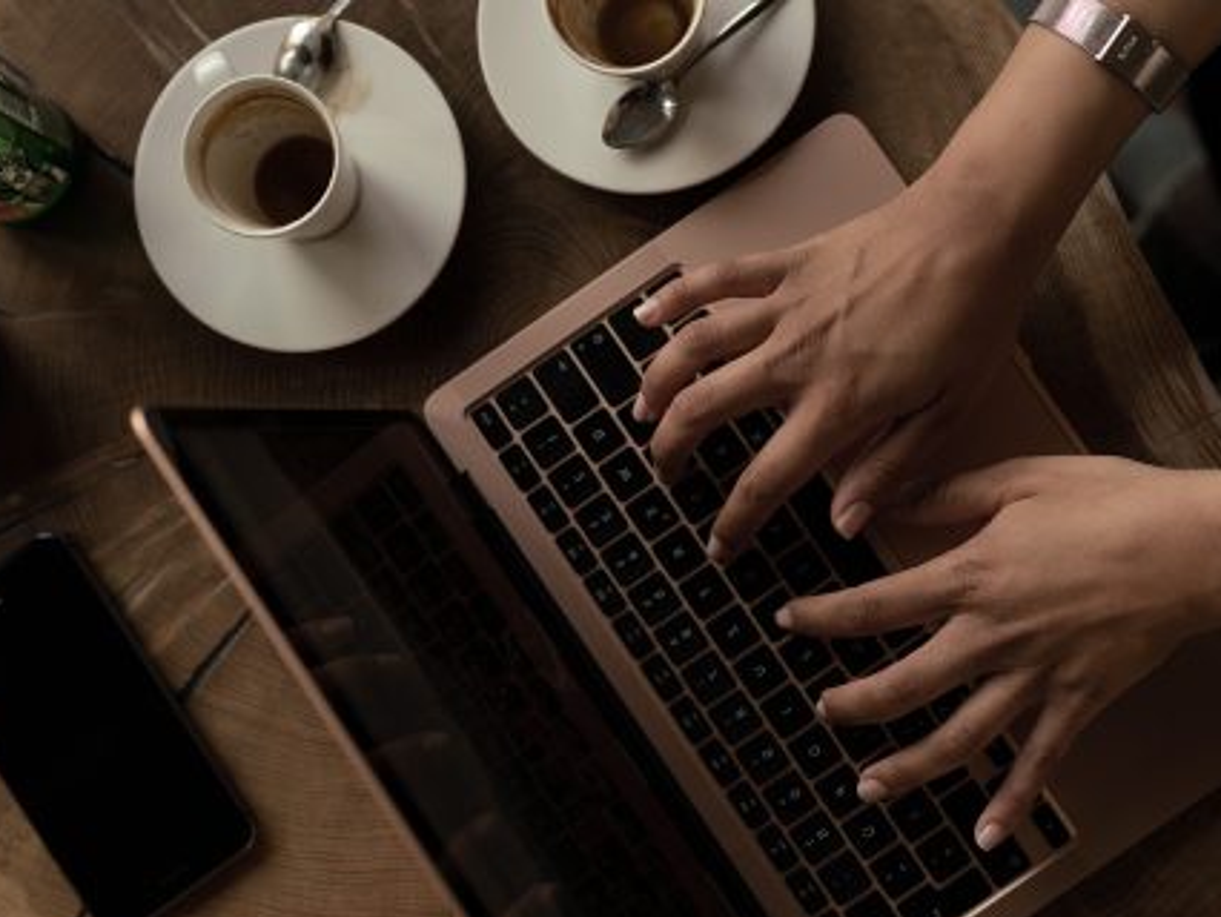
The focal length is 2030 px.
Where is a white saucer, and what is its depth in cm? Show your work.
Pixel: (339, 259)
Edges: (170, 287), (454, 121)
Apparent size = √((454 − 170)² + (287 − 121)²) = 329 px
Actual size ≈ 13.2 cm
Depth = focal length × actual size / apparent size = 2030 × 13.2 / 329 = 81.4 cm
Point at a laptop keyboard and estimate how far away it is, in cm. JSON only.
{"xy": [749, 654], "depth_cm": 80.2}
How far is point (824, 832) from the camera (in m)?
0.799
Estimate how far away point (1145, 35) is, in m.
0.767
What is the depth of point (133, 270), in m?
0.852
